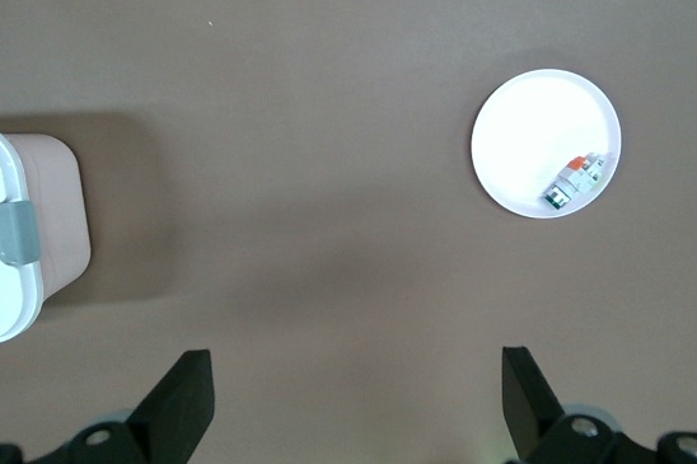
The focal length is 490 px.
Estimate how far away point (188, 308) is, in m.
0.663
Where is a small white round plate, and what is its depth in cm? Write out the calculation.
Location: (546, 118)
Edges: (472, 143), (621, 143)
Apparent span = 621 - 472 = 149 px
Physical span ≈ 18.5 cm
Depth = focal length × physical span / apparent span = 490 × 18.5 / 149 = 60.8 cm
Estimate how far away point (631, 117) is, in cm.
61.6
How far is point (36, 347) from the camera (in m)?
0.676
